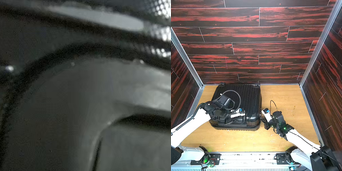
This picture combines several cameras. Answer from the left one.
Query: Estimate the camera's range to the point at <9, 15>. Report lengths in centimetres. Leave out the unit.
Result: 7.8
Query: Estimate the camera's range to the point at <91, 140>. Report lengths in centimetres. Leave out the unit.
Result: 7.0
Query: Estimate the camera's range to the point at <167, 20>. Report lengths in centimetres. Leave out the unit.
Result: 6.3
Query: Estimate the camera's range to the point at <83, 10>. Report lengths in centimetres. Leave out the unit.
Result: 6.9
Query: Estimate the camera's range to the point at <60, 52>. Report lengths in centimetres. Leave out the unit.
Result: 7.4
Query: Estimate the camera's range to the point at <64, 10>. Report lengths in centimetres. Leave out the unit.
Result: 7.1
